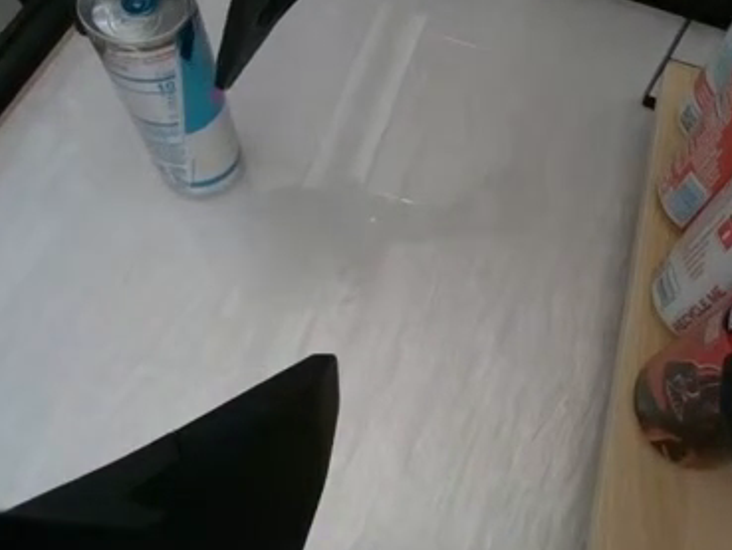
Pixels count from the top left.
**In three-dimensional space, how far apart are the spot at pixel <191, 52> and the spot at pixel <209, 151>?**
74 millimeters

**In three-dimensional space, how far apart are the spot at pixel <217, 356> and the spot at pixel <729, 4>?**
483 millimeters

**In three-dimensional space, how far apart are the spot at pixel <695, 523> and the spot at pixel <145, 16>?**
366 millimeters

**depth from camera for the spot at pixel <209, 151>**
395 millimeters

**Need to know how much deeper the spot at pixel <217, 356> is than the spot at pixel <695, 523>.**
88 millimeters

